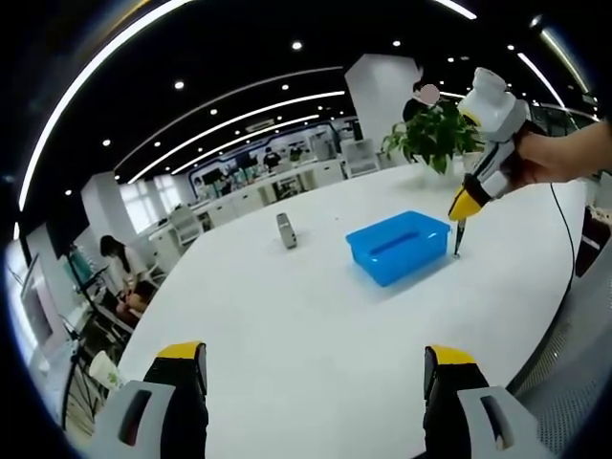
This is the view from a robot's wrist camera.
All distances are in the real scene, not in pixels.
The straight-line distance between the spot at <383, 96> and the spot at <229, 272> is three hundred thirty-nine centimetres.
The distance from the camera to the spot at <383, 96> is two hundred forty centimetres.
Of the pair the spot at <393, 351> and the spot at <306, 333>, the one farther out is the spot at <306, 333>.
The spot at <237, 91> lies at a distance from the spot at <393, 351> of about three hundred ninety-nine centimetres.
Between the spot at <229, 272> and the spot at <250, 284>, the lens is nearest to the spot at <250, 284>.
The 3D distance between the spot at <250, 284> and the spot at <385, 131> comes to three hundred forty-one centimetres.
From the lens, the spot at <385, 131> is about two hundred eighty-three centimetres away.
